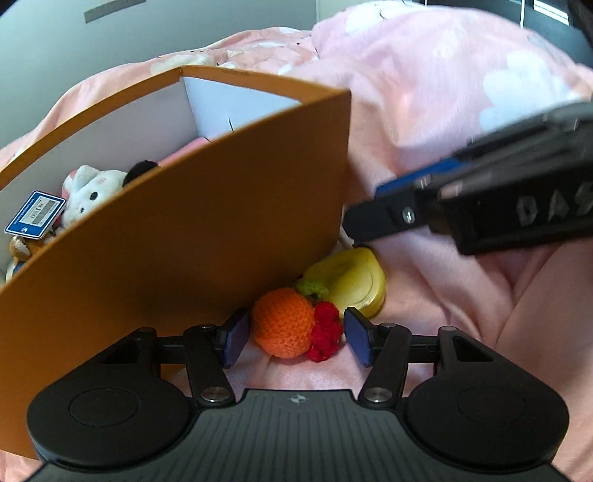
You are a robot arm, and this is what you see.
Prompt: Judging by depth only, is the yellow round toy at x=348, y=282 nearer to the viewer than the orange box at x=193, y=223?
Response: Nope.

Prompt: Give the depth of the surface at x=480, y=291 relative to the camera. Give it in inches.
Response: About 4.9 in from the camera.

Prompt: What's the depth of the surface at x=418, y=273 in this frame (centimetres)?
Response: 16.1 cm from the camera.

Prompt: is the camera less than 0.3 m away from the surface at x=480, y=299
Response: Yep.

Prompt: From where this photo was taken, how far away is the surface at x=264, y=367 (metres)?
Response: 0.144 m or so.

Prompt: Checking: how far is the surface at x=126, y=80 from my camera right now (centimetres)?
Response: It's roughly 36.0 cm from the lens.

